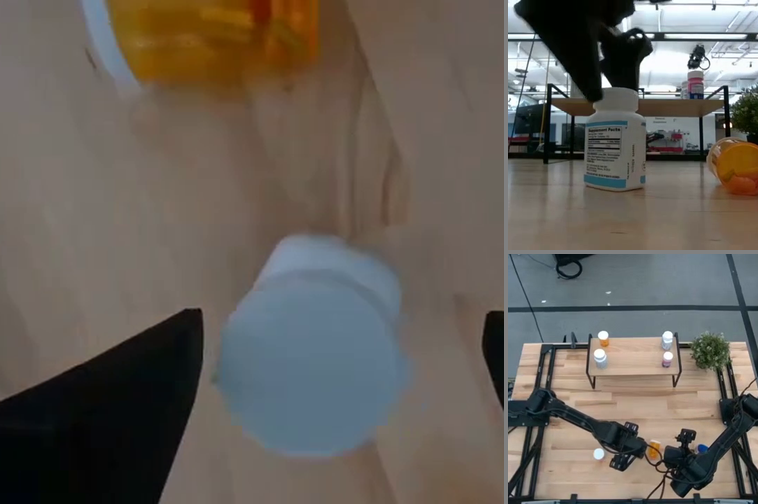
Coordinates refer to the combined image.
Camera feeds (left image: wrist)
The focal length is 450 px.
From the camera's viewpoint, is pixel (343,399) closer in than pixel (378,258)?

yes

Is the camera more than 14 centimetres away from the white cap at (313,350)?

no

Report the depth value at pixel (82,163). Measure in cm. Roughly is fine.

19

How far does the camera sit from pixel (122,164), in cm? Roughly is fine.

18

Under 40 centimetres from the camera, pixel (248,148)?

yes

